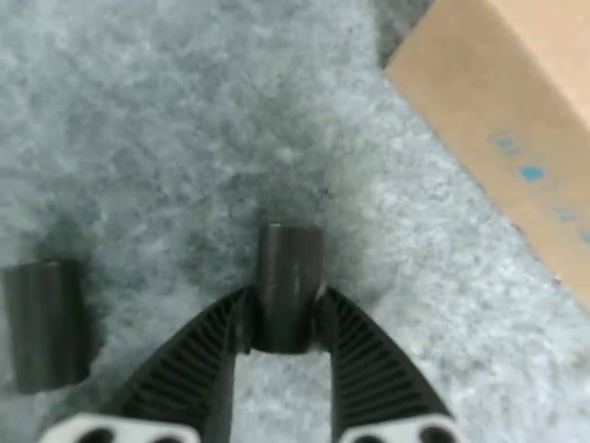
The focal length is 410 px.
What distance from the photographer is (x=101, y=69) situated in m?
0.120

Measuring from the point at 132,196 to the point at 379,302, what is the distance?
0.263ft

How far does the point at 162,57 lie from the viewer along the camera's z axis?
4.78 inches

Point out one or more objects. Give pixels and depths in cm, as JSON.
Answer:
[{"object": "black sleeve", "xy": [290, 263], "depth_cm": 10.9}]

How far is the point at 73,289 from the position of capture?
113 millimetres

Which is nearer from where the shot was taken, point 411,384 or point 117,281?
point 411,384

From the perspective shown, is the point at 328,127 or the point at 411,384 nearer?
the point at 411,384

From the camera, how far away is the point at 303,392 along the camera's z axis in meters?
0.126

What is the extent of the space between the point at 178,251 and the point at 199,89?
0.048 meters

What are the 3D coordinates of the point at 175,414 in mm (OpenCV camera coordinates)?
(-24, 35, 77)

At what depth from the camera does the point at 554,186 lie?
0.326 ft

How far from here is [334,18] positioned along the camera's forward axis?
126mm

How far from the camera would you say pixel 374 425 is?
76mm

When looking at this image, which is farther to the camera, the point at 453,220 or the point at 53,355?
the point at 453,220

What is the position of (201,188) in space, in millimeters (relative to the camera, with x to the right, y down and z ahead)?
(-31, -10, 123)

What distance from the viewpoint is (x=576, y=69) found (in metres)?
0.077

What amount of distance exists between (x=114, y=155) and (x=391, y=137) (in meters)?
0.082
